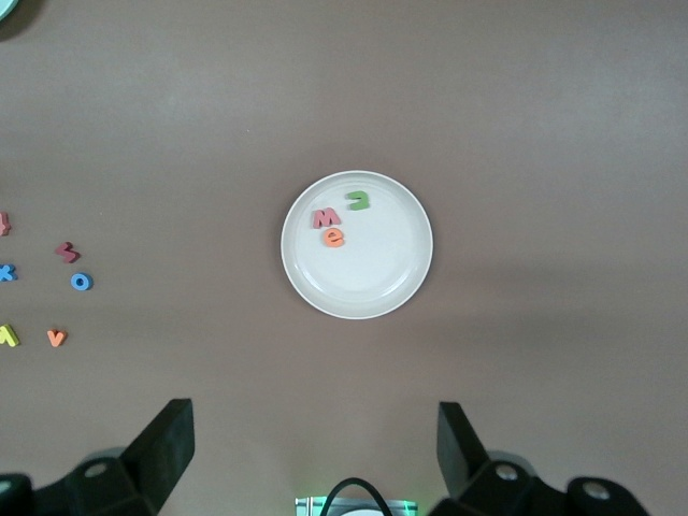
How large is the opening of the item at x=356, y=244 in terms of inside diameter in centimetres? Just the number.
18.7

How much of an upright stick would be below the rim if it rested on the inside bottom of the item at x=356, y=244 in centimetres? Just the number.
1.6

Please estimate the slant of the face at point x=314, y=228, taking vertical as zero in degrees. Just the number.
85

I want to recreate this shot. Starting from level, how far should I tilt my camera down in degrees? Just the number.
77

